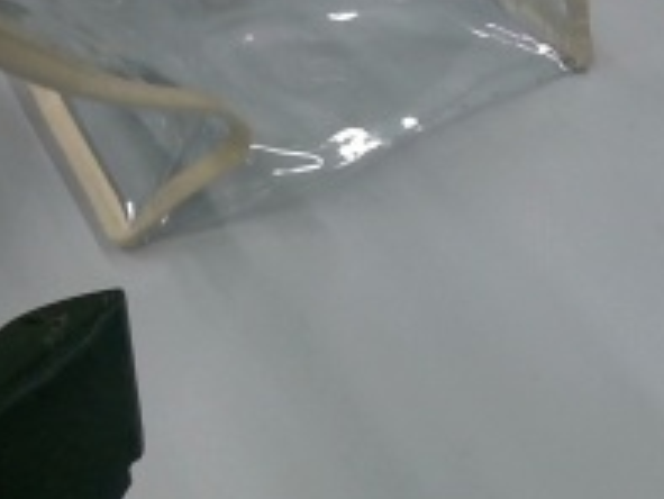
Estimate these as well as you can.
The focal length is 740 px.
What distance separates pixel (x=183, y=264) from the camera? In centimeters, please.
approx. 30.5 cm

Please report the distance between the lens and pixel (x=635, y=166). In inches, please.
approx. 12.9 in

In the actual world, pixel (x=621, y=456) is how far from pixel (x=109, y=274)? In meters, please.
approx. 0.208 m

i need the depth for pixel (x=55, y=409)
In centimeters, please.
approx. 7.3 cm

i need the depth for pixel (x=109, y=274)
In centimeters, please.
approx. 30.4 cm

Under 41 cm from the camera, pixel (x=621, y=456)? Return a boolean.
true

